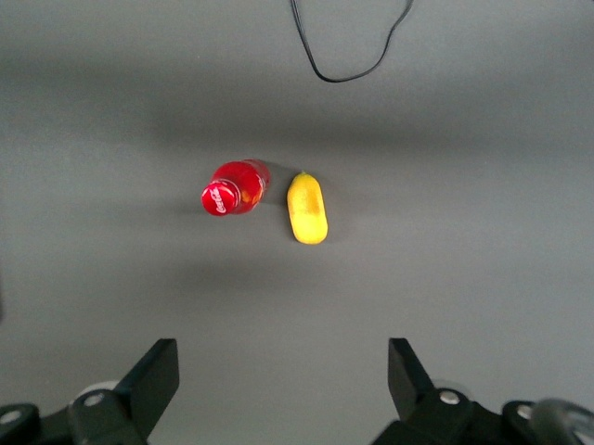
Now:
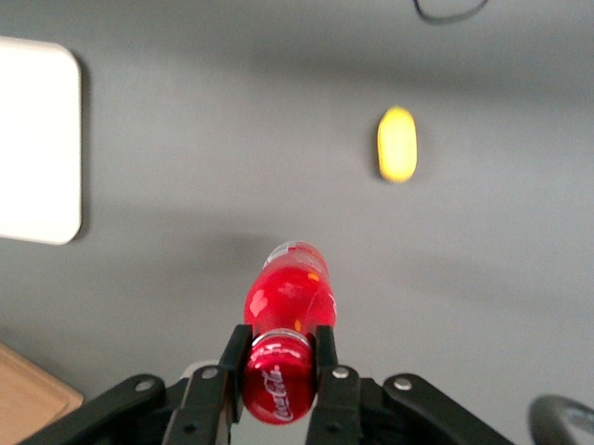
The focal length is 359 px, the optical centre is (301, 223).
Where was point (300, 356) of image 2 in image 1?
moved
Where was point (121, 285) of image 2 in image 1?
[44, 373]
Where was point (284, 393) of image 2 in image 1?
moved
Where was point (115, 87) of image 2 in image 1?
[12, 174]
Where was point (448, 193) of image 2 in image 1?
[369, 251]
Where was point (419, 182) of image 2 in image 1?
[338, 243]
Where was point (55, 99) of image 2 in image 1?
out of view
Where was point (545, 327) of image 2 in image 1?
[480, 371]
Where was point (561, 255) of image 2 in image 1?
[487, 300]
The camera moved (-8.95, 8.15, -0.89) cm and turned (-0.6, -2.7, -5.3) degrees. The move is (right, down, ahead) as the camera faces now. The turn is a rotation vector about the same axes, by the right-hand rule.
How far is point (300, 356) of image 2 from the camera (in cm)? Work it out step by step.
Match in image 1: it moved, so can't triangulate
Depth: about 12.5 cm
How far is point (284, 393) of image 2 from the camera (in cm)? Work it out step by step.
Match in image 1: it moved, so can't triangulate
Depth: about 12.3 cm
